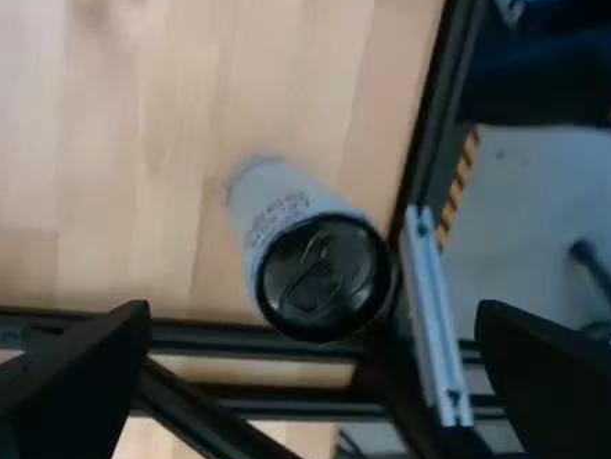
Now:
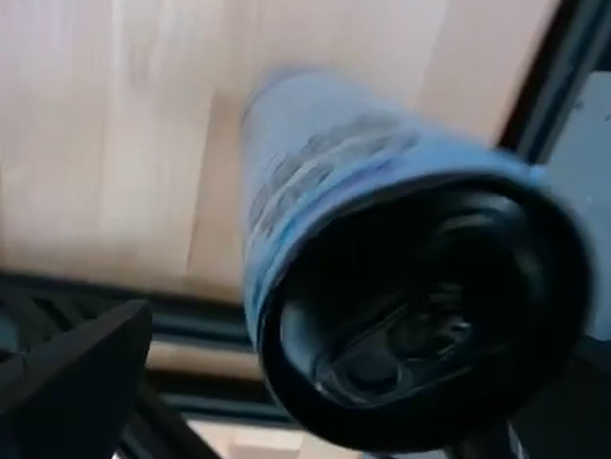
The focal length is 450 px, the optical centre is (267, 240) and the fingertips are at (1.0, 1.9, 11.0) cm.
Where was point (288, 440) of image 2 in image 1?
[276, 429]
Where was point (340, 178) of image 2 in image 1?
[279, 221]
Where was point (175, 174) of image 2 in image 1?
[180, 232]
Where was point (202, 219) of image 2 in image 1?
[199, 263]
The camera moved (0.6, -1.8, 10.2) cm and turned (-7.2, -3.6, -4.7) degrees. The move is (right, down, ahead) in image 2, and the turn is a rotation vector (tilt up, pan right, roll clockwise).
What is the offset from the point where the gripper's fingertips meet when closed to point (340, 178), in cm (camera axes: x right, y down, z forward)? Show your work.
Match in image 1: (279, 221)
Lens distortion: small
Without the rotation = (279, 221) rotated by (7.2, 3.6, 4.7) degrees = (312, 166)
Disparity in x = 312 - 340 = -28 px
Pixels from centre = 312 - 267 = 45 px
Depth = (focal length * move right - pixels from centre * move ahead) / disparity = (450 * 0.6 - 45 * 10.2) / (-28) = (270 - 459) / (-28) = -189 / (-28) = 6.8 cm
Right of the camera = (x - centre x) * depth / focal length = (340 - 267) * 6.8 / 450 = 1.1 cm
Down from the camera = (y - centre y) * depth / focal length = (178 - 240) * 6.8 / 450 = -0.9 cm
From the fingertips = (right, down, depth) - fingertips = (1.1, -0.9, 6.8) - (1.0, 1.9, 11.0) = (0.1, -2.8, -4.2) cm
Between the fingers? no
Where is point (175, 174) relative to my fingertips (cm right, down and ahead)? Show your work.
Match in image 1: (180, 232)
Lens distortion: small
Without the rotation = (180, 232) rotated by (7.2, 3.6, 4.7) degrees = (211, 169)
Disparity in x = 211 - 175 = 36 px
Pixels from centre = 211 - 267 = -56 px
Depth = (focal length * move right - pixels from centre * move ahead) / disparity = (450 * 0.6 - (-56) * 10.2) / 36 = (270 - (-571.2)) / 36 = 841.2 / 36 = 23.4 cm
Right of the camera = (x - centre x) * depth / focal length = (175 - 267) * 23.4 / 450 = -4.8 cm
Down from the camera = (y - centre y) * depth / focal length = (174 - 240) * 23.4 / 450 = -3.4 cm
From the fingertips = (right, down, depth) - fingertips = (-4.8, -3.4, 23.4) - (1.0, 1.9, 11.0) = (-5.8, -5.3, 12.4) cm
Between the fingers? no
